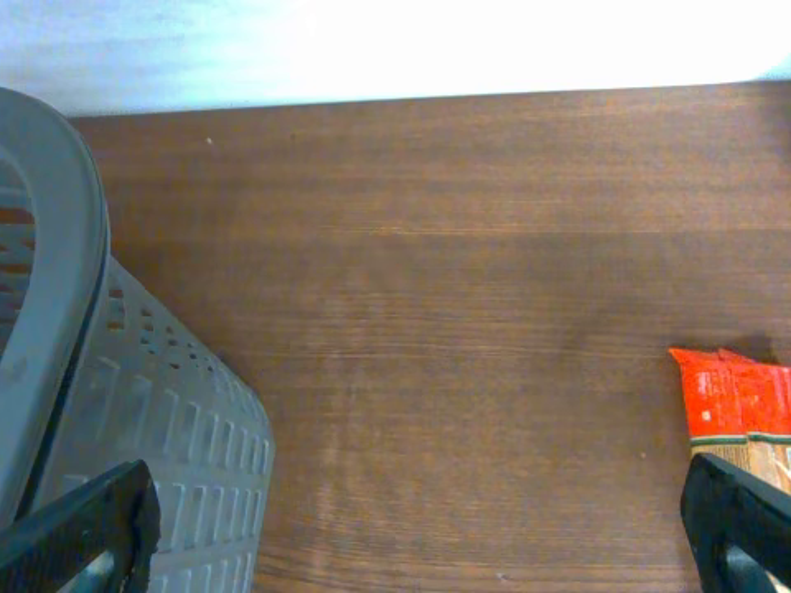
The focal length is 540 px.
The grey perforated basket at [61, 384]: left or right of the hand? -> left
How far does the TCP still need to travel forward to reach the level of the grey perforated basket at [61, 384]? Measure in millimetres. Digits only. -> 45
